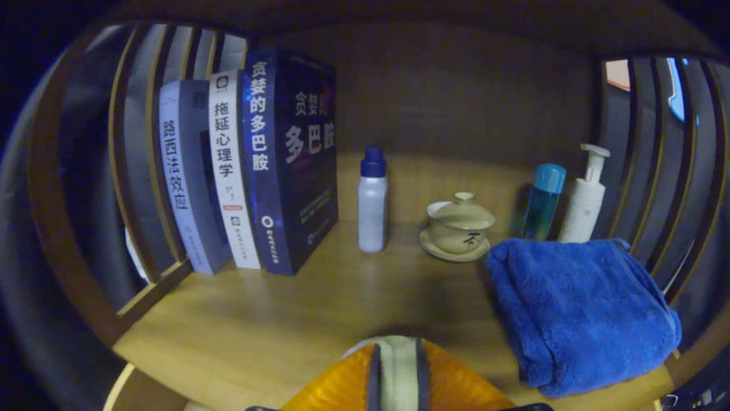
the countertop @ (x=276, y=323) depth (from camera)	20.9 centimetres
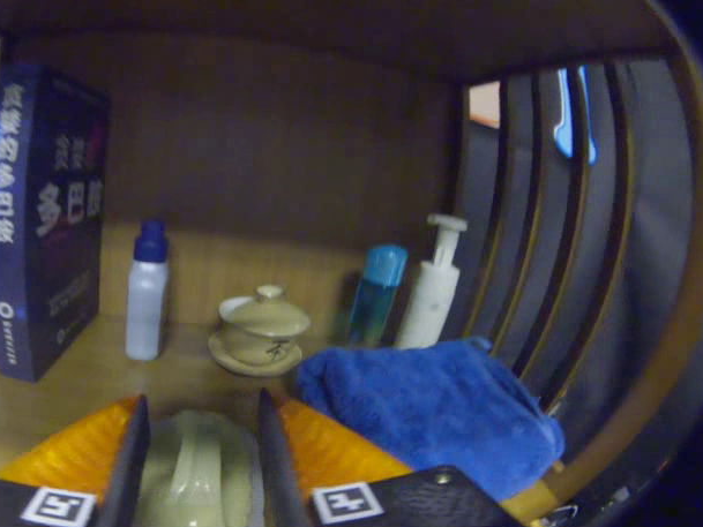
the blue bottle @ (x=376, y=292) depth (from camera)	34.7 centimetres
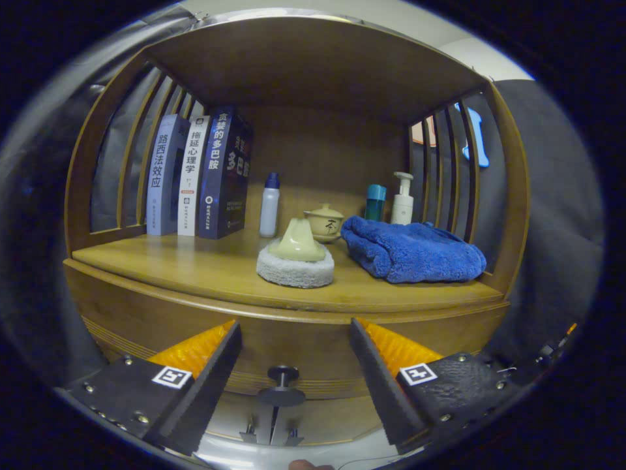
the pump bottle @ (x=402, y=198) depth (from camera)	41.8 centimetres
